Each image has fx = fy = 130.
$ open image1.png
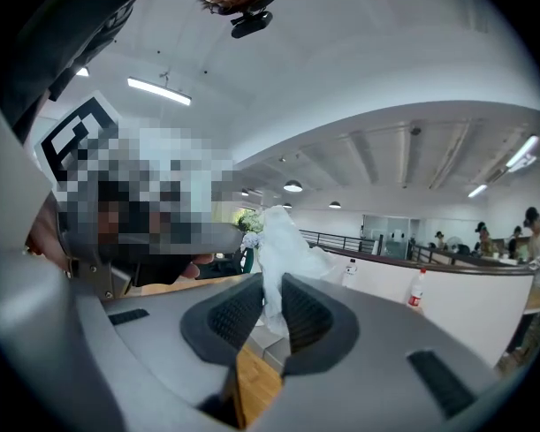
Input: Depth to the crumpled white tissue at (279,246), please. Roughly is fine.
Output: 0.1m
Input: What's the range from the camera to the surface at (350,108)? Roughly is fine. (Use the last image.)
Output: 0.9m
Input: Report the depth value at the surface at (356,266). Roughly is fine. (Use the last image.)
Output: 0.7m
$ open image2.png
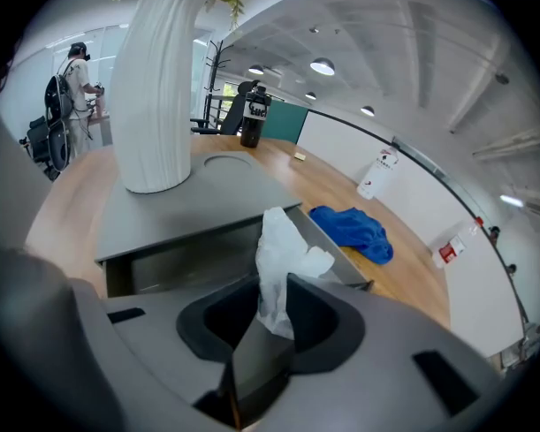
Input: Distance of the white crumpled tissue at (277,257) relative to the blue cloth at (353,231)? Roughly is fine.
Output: 0.2m
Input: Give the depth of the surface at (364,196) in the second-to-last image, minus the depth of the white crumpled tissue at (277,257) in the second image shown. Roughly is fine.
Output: 4.9m
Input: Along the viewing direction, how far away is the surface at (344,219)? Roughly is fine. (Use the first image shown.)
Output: 5.7m
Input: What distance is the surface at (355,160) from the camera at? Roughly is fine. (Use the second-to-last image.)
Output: 3.8m
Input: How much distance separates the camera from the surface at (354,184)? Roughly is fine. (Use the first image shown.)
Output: 5.2m
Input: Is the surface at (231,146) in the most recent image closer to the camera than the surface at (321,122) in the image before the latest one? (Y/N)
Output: Y
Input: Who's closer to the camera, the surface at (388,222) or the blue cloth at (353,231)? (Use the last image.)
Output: The blue cloth at (353,231)
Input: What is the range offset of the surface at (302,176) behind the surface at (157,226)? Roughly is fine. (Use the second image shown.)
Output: 0.3m
